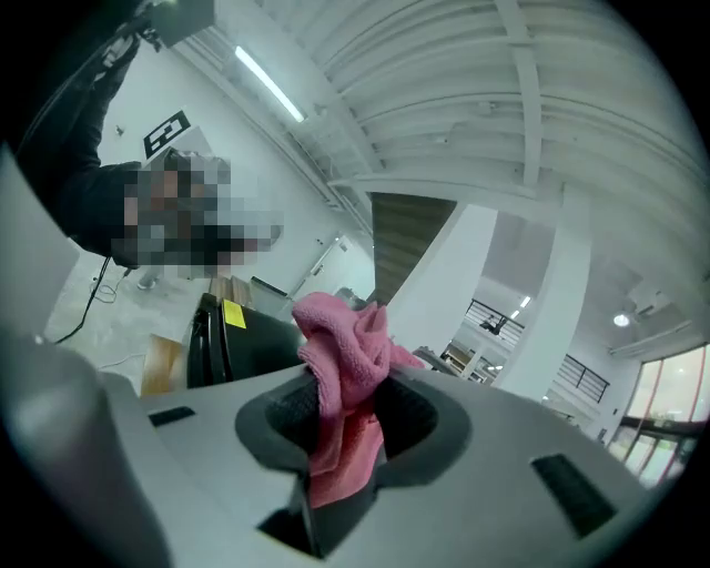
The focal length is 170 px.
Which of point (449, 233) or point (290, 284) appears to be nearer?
point (449, 233)

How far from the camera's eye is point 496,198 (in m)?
1.017

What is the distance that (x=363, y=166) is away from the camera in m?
2.150

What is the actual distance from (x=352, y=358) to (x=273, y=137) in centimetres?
327.3

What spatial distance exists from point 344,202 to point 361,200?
46.0cm

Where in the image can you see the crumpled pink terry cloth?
(340, 344)

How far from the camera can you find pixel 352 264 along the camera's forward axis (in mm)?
4593

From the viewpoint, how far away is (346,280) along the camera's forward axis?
4701mm

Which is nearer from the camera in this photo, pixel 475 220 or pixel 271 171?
pixel 475 220

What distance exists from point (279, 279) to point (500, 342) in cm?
686.0

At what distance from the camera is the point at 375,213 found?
8.491 feet

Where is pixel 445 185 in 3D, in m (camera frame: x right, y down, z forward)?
(0.863, -0.879, 1.315)

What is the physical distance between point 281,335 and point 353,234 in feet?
13.295

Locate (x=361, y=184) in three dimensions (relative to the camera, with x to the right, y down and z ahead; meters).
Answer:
(0.130, -1.391, 2.232)

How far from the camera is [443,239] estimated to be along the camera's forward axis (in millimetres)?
1294

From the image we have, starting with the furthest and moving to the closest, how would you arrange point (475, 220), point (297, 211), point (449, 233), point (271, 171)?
point (297, 211) → point (271, 171) → point (475, 220) → point (449, 233)

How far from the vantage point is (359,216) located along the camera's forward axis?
3225mm

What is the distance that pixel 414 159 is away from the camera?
5.078 ft
